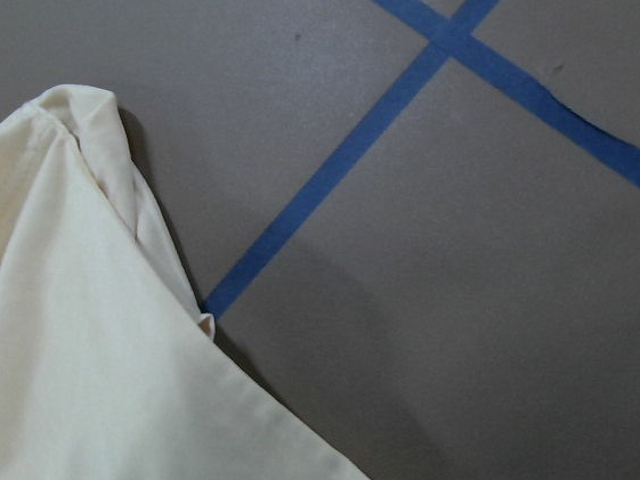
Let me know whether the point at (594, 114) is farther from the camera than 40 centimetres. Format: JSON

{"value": false}

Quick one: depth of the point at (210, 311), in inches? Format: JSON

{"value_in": 8.1}

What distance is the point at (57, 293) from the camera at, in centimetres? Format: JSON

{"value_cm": 21.8}

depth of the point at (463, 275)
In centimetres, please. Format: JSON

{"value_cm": 17.4}

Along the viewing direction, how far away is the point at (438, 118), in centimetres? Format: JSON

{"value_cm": 18.7}

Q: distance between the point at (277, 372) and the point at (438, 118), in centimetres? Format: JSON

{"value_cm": 10.8}

